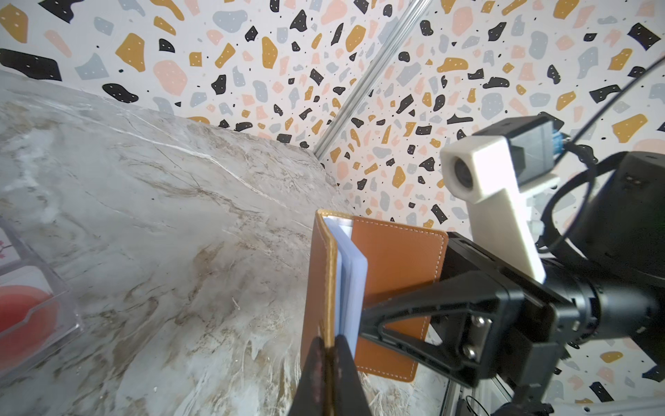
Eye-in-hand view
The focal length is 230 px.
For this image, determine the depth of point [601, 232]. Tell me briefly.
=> The distance from the camera to point [601, 232] is 14.8 cm.
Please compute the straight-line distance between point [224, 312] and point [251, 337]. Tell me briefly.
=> Point [251, 337] lies at a distance from point [224, 312] of about 4.4 cm.
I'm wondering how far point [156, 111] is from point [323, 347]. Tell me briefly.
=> Point [323, 347] and point [156, 111] are 54.2 cm apart.
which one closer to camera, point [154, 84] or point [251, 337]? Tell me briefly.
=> Checking point [154, 84] against point [251, 337], the one with less depth is point [251, 337].
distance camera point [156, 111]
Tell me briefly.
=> Relative to the camera, point [156, 111] sits at a depth of 44.8 cm.
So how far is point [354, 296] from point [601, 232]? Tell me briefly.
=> The vector from point [354, 296] to point [601, 232] has a length of 17.4 cm.
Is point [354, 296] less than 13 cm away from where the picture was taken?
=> yep
